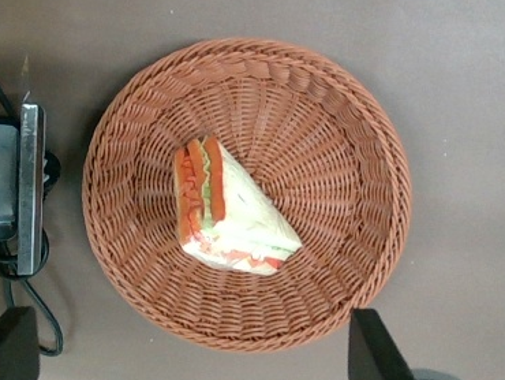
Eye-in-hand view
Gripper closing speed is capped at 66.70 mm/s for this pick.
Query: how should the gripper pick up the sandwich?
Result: gently, with a light squeeze
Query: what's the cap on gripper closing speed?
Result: 66.70 mm/s
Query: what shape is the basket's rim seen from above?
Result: roughly circular
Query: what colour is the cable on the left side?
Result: The cable on the left is black.
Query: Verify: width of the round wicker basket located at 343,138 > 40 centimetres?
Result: No.
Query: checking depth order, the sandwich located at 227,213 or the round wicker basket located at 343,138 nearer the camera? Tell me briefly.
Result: The sandwich, by the look of it.
